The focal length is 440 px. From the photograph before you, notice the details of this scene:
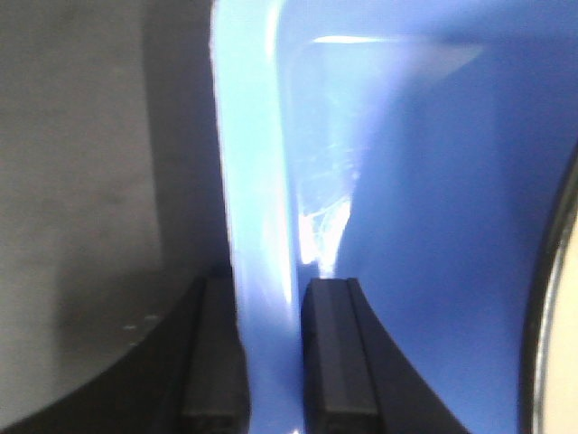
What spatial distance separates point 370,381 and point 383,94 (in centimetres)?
9.8

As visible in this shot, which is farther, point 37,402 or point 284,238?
point 37,402

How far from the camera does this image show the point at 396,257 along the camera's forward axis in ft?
0.504

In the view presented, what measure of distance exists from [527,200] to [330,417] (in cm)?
13.0

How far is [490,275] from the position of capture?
16.1cm

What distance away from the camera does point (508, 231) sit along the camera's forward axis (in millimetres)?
163

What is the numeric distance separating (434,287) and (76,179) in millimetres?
123

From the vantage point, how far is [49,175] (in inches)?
5.08

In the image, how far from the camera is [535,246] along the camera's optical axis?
0.165 metres

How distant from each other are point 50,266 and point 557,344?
12.6 cm

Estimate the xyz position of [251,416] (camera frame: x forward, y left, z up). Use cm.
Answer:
(9.3, 0.6, -4.5)

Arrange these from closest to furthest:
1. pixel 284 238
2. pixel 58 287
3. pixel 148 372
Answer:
pixel 148 372
pixel 284 238
pixel 58 287

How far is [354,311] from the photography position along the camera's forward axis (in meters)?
0.096

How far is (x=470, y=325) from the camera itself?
0.159m

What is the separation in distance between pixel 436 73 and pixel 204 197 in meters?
0.089

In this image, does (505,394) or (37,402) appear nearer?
(37,402)

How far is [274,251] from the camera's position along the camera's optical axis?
93 mm

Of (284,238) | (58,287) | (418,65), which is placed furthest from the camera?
(418,65)

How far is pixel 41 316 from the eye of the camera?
0.422ft

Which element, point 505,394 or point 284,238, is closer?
point 284,238

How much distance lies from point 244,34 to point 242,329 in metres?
0.060

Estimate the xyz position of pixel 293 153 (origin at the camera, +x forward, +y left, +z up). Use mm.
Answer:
(146, -5, 15)

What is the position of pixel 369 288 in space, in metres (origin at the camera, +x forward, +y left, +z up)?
(0.153, -0.031, -0.031)
